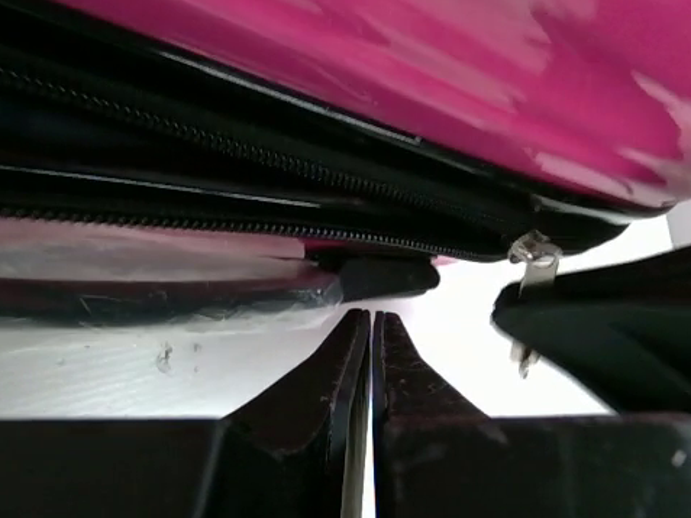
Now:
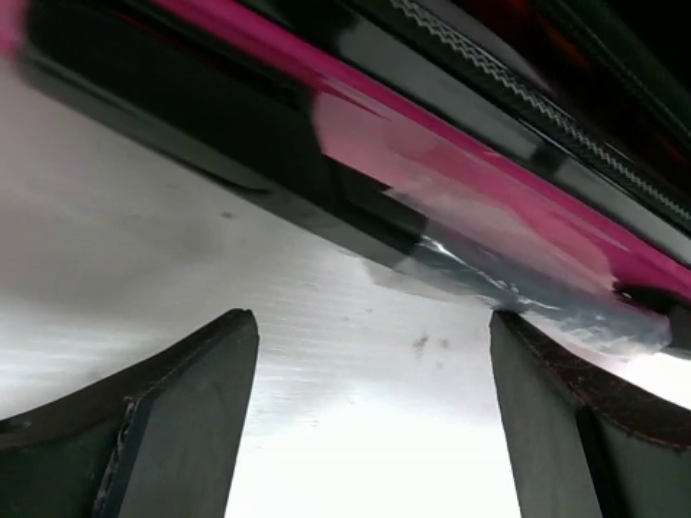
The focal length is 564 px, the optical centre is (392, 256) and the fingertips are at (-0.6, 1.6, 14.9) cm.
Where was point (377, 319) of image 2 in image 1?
[98, 351]
